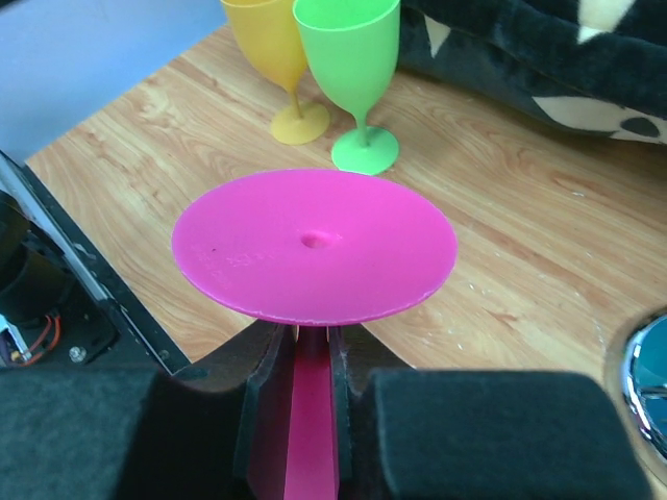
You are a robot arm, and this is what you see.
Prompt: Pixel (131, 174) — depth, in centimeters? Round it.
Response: 50 centimeters

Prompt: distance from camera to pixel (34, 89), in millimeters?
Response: 567 millimeters

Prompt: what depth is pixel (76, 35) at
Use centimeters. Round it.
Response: 57 centimeters

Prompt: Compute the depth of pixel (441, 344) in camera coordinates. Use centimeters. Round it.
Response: 33 centimeters

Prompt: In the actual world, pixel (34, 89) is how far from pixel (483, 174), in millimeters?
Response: 612 millimeters

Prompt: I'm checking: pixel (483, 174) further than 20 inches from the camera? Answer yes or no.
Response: no

